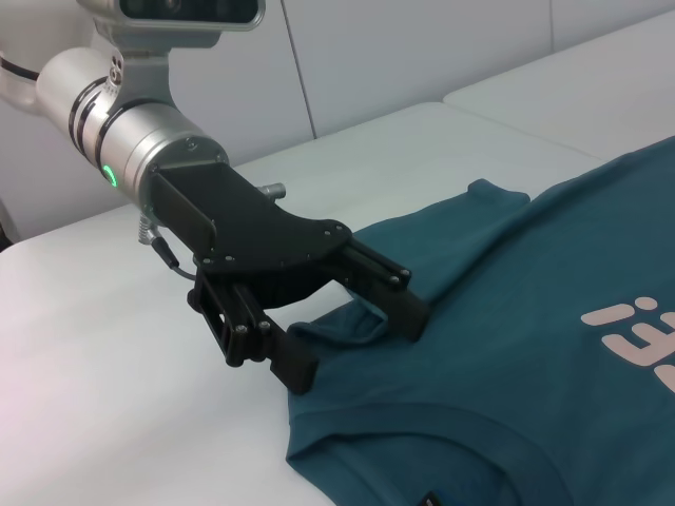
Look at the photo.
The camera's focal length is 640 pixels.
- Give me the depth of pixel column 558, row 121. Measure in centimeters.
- 72.6 cm, roughly.
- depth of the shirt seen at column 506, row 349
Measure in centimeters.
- It's 41.5 cm away.
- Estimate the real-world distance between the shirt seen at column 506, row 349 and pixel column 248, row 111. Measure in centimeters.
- 54.0 cm or so.
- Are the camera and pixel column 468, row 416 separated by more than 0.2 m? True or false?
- true
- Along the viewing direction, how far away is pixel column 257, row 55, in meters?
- I'd estimate 0.810 m.
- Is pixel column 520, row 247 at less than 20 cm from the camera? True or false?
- false
